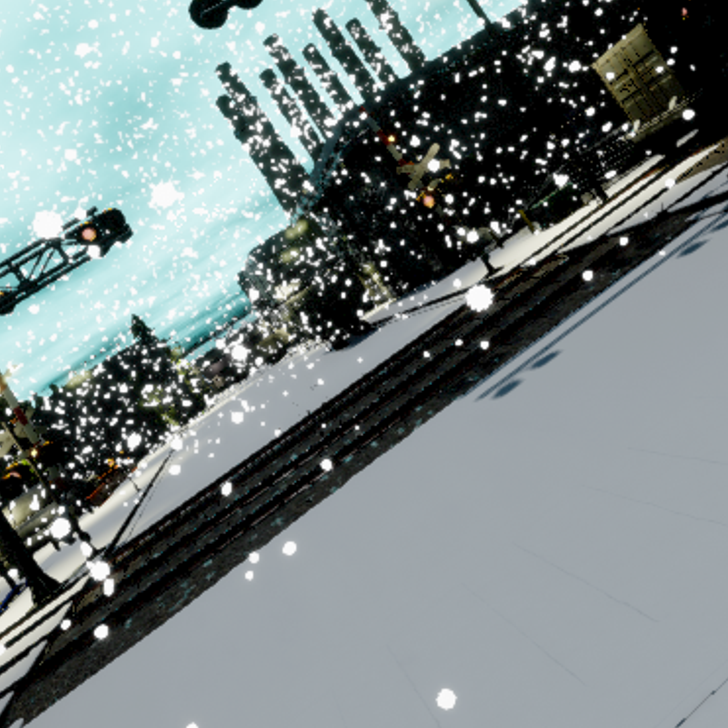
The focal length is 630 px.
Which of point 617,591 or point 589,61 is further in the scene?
point 589,61

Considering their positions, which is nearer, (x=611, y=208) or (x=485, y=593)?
(x=485, y=593)

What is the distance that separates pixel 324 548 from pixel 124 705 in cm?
307

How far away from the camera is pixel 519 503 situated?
6.41m

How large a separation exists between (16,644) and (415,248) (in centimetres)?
3080

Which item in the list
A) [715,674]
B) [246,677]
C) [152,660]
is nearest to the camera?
[715,674]

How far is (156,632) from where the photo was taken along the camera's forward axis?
971cm

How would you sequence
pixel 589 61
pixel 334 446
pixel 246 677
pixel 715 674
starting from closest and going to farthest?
pixel 715 674 < pixel 246 677 < pixel 334 446 < pixel 589 61

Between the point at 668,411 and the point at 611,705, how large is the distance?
3357 mm

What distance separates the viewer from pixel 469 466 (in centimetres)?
810

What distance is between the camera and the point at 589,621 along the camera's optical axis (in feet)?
14.3

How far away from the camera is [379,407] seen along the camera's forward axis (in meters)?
14.1

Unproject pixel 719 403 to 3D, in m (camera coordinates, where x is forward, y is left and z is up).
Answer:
(5.86, -3.11, -0.32)

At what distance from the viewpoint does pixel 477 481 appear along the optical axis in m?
7.52

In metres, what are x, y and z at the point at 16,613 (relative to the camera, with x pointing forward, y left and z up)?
(18.74, 10.54, -7.47)

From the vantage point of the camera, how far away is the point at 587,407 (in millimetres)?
7558

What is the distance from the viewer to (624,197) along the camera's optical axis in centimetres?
1990

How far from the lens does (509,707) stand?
409 cm

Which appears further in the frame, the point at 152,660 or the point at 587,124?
the point at 587,124

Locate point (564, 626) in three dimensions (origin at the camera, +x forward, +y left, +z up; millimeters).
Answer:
(4438, -1306, -1726)

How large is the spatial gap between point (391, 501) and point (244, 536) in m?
3.69

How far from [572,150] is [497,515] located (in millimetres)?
18435

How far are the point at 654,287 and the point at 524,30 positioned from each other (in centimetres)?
3190
